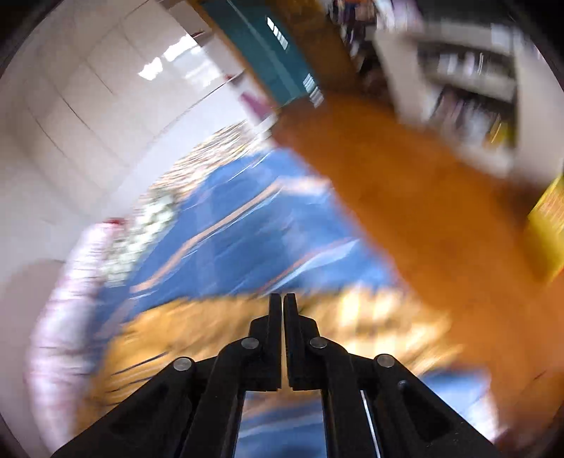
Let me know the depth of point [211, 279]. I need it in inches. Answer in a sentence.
The z-distance from the camera to point [211, 279] is 14.9 in.
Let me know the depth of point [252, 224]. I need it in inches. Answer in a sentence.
The z-distance from the camera to point [252, 224] is 15.9 in.
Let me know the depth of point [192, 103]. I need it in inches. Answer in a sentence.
The z-distance from the camera to point [192, 103] is 62.8 in.
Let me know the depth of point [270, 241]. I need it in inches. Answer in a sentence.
The z-distance from the camera to point [270, 241] is 13.8 in.
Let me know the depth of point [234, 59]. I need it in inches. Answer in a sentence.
The z-distance from the camera to point [234, 59] is 71.2 in.
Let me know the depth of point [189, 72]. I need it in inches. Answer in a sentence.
The z-distance from the camera to point [189, 72] is 55.0 in.
